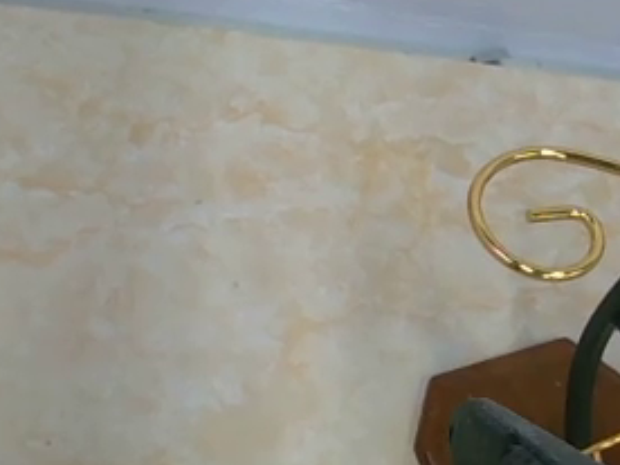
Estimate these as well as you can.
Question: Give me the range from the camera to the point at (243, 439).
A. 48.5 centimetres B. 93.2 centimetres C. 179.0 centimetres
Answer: A. 48.5 centimetres

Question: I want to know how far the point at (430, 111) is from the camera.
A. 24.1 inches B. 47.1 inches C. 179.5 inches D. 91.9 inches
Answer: A. 24.1 inches

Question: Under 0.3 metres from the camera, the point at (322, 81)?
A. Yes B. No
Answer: B. No

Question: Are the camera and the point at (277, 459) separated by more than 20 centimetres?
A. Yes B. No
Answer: A. Yes

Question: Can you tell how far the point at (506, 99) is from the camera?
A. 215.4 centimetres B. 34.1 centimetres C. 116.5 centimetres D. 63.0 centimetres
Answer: D. 63.0 centimetres

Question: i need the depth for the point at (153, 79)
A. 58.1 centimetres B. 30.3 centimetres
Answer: A. 58.1 centimetres

